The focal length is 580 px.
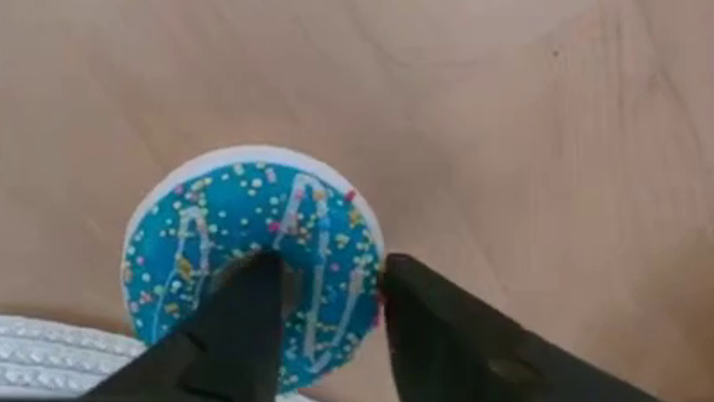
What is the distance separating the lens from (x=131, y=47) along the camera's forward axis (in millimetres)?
101

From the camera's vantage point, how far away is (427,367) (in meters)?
0.09

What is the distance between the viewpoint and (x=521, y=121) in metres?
0.12

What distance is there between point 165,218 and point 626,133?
0.09 meters

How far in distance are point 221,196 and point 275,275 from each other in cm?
1.7

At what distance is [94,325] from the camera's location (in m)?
0.12

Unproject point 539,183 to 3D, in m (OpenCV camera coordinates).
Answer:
(0.036, -0.004, 0.123)

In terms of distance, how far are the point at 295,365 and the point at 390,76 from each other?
5.6 cm

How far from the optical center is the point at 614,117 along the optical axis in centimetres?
12.1

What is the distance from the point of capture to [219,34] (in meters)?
0.10

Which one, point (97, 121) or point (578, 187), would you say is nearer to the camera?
point (97, 121)

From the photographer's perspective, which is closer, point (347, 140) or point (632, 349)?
point (347, 140)

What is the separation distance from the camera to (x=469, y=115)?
0.382 feet

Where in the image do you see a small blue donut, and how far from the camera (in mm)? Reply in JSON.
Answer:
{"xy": [248, 246], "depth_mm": 98}

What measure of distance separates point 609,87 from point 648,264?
0.133ft

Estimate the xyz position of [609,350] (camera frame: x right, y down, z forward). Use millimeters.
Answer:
(56, 33, 138)

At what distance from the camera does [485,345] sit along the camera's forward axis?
2.84 inches
